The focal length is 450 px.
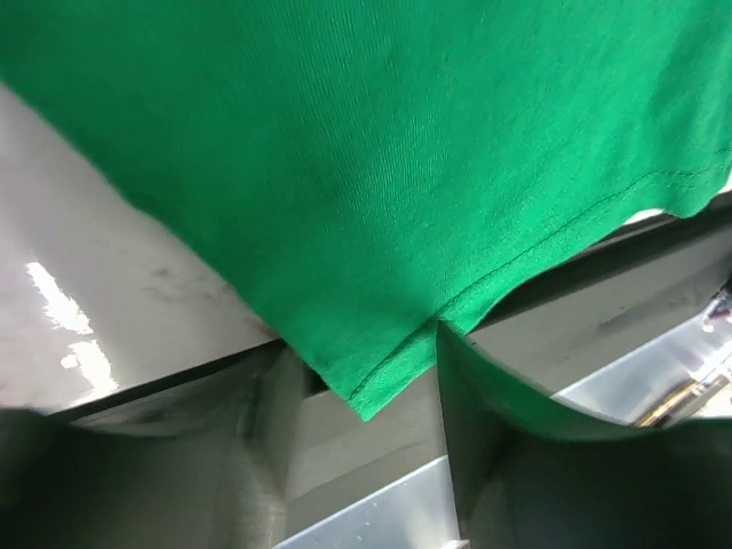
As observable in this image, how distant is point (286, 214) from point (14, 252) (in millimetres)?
45

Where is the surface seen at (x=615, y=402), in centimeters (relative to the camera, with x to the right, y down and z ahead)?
(25.5, 13.2, 46.5)

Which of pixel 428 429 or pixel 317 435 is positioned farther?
pixel 428 429

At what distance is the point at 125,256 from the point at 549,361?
227mm

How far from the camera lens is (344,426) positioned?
0.17 metres

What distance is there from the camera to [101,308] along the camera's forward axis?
84 mm

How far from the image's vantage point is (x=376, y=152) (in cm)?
9.3

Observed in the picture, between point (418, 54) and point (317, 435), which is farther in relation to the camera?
point (317, 435)

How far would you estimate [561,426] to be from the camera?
0.07m

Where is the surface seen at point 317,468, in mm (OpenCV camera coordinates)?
(-22, 77, 180)

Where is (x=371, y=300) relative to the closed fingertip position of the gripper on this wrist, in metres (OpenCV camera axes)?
(0.001, -0.012, -0.023)

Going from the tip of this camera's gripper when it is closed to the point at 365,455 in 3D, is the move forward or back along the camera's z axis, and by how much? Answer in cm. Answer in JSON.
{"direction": "forward", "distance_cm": 4.7}

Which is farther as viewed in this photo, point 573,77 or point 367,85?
point 573,77

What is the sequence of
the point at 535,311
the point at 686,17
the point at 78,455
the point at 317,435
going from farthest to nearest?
the point at 535,311
the point at 317,435
the point at 686,17
the point at 78,455

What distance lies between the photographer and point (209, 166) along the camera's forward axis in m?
0.08

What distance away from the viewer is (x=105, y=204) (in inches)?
2.81

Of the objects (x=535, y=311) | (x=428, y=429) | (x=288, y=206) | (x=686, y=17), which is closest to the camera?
(x=288, y=206)

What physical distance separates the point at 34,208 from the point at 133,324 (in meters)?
0.03

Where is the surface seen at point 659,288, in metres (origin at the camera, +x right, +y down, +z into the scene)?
(0.173, 0.008, 0.268)

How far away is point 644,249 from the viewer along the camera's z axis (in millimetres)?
230

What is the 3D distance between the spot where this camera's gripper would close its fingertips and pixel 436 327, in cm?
2.4

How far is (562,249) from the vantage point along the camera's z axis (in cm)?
16.1

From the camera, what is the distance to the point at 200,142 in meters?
0.07

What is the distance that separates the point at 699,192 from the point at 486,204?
0.09m

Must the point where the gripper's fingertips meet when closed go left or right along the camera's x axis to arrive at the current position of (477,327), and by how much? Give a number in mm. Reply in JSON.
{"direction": "right", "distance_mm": 43}

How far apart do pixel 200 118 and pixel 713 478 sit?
0.07 m

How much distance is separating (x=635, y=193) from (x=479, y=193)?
0.07m
